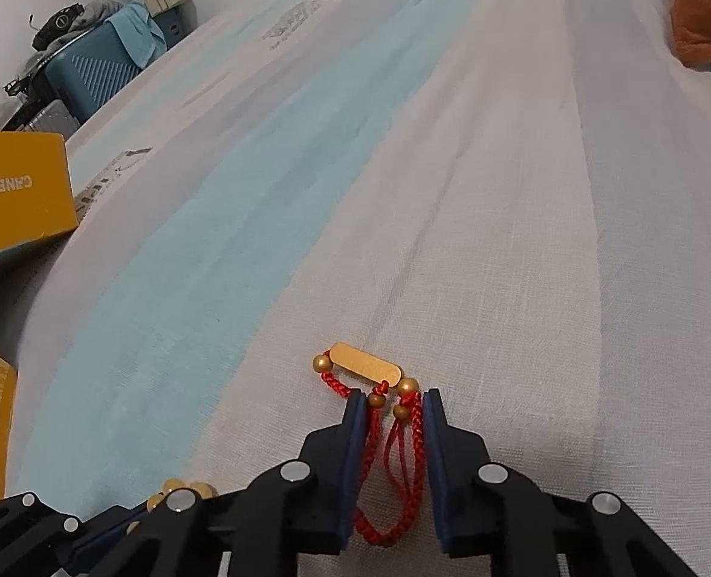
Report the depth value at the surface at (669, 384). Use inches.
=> about 4.1in
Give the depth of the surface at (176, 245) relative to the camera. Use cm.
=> about 23.9cm
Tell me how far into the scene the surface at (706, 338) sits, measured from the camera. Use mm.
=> about 110mm
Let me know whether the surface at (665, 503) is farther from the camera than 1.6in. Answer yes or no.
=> yes
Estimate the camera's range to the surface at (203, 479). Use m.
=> about 0.129m
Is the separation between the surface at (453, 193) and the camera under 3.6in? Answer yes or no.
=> no
